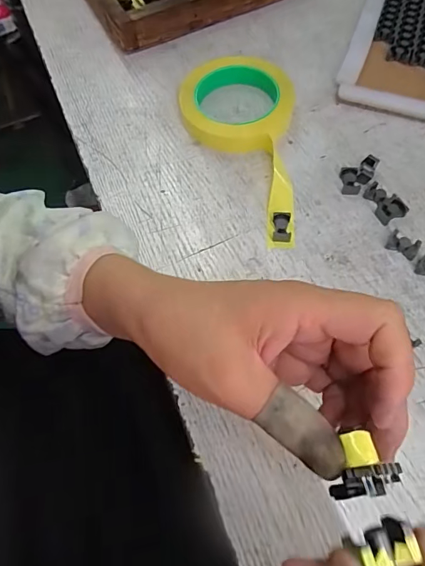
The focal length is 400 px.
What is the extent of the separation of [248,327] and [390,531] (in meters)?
0.088

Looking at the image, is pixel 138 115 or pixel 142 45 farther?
pixel 142 45

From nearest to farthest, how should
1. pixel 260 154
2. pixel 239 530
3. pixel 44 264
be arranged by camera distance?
pixel 44 264
pixel 239 530
pixel 260 154

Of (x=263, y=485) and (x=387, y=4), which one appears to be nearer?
(x=263, y=485)

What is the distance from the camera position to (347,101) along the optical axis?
0.362m

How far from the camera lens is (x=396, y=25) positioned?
1.253 feet

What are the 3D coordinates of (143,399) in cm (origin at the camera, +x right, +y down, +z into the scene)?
(-4.8, 7.5, 30.3)

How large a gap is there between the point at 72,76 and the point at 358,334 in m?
0.408

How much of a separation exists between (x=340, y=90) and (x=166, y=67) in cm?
18.4

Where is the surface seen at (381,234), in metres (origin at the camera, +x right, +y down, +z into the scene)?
(0.136, -0.043, 0.314)

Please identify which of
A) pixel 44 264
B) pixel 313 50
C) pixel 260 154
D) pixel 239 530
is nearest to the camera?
pixel 44 264

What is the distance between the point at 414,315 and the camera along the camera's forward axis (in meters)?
0.291

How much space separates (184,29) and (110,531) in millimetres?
455

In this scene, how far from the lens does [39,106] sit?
3.881 ft

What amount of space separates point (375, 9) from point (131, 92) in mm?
291

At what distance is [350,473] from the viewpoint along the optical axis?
0.553ft

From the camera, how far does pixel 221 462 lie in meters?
0.272

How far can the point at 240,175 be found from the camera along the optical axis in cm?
34.2

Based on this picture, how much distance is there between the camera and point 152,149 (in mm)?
363

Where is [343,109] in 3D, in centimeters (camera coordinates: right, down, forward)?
(12.9, -17.4, 36.4)

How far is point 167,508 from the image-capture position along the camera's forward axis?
0.950 feet

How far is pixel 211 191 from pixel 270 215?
5.7 cm

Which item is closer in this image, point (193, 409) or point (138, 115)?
point (193, 409)
